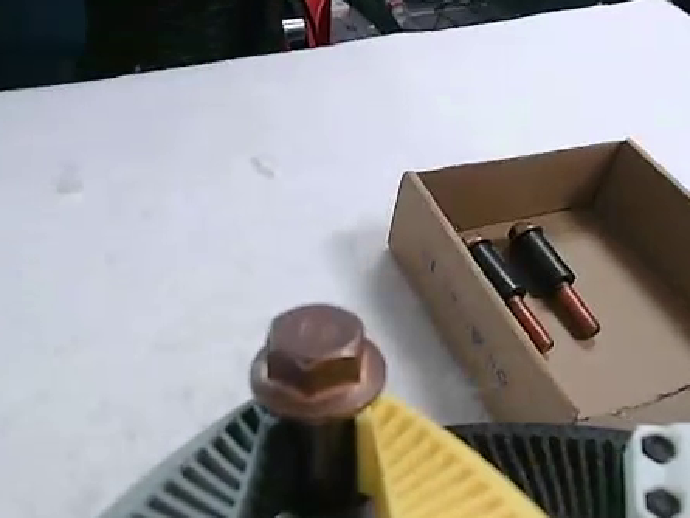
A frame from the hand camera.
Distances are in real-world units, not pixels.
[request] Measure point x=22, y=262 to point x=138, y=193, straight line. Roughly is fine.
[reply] 7 centimeters
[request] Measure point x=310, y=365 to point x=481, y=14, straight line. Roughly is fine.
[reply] 224 centimeters
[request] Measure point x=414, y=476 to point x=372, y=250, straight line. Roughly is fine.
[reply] 29 centimeters
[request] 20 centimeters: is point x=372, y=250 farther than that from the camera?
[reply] yes
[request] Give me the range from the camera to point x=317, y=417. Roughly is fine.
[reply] 11 centimeters
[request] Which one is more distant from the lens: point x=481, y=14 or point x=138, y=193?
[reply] point x=481, y=14
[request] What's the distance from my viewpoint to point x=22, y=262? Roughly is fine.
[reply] 35 centimeters
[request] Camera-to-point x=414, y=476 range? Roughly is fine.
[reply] 9 centimeters
